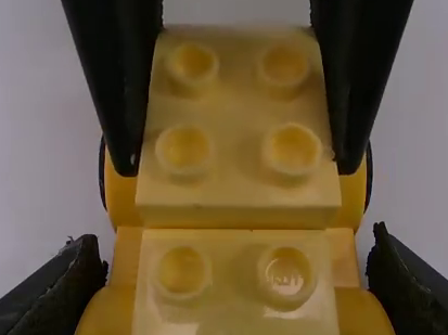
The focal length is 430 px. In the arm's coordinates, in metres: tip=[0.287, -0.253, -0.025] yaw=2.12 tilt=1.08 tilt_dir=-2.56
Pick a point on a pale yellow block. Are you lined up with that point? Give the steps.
Pale yellow block: at (238, 119)
Going straight down, the gripper lands at: (229, 260)
Error right in the image ≈ 0.004 m
Error up in the image ≈ 0.015 m
Image right, in the arm's axes = (cos(yaw), sin(yaw)) = (cos(2.12), sin(2.12)) = (-0.522, 0.853)
Image up, in the arm's axes = (-sin(yaw), cos(yaw)) = (-0.853, -0.522)
Move = error right × image right + error up × image up = 0.004 × (-0.522, 0.853) + 0.015 × (-0.853, -0.522) = (-0.015, -0.004) m
New position = tip + move = (0.287, -0.253) + (-0.015, -0.004) = (0.272, -0.257) m
Distance to move = √((-0.015)² + (-0.004)²) = 0.016 m
Lined up (within 0.02 m)? 0.016 < 0.02, so yes
